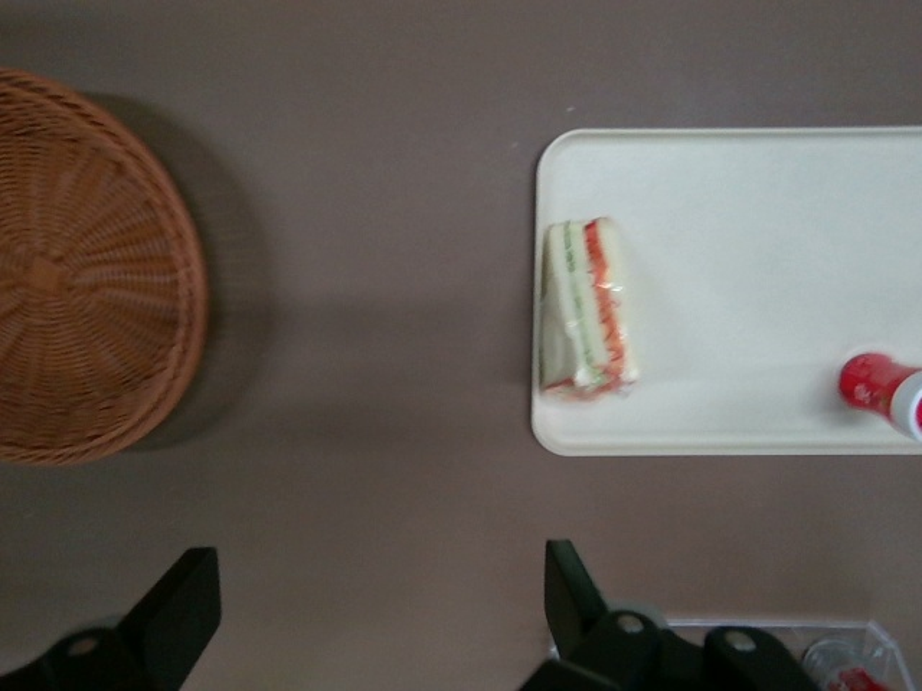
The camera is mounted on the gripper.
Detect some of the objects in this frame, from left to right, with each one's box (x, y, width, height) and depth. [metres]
- brown wicker basket: [0, 69, 207, 396], 0.449 m
- white tray: [532, 128, 390, 327], 0.451 m
- wrapped sandwich: [540, 219, 98, 180], 0.380 m
- clear plastic container: [668, 619, 248, 72], 0.516 m
- red bottle: [840, 353, 82, 89], 0.432 m

